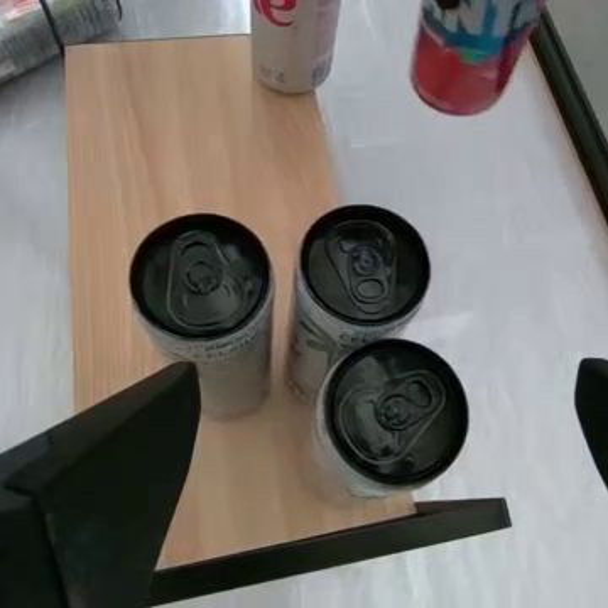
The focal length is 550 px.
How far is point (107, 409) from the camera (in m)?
0.082
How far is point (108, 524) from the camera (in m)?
0.071
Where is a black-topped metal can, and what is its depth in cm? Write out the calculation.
Location: (392, 407)
Edge pixels: (390, 340), (390, 494)
Apparent size = 494 - 340 = 154 px
True size ≈ 5.6 cm
Depth = focal length × true size / apparent size = 550 × 5.6 / 154 = 20.0 cm
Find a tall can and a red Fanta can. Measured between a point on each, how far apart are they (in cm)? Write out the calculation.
Tall can: at (294, 24), depth ≈ 37.7 cm
Red Fanta can: at (475, 31), depth ≈ 28.8 cm
Difference across the image ≈ 11.4 cm
Depth difference = 37.7 - 28.8 = 8.9 cm
Total distance = √(difference across the image² + depth difference²) = √(11.4² + 8.9²) = 14.5 cm
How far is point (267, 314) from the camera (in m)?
0.233
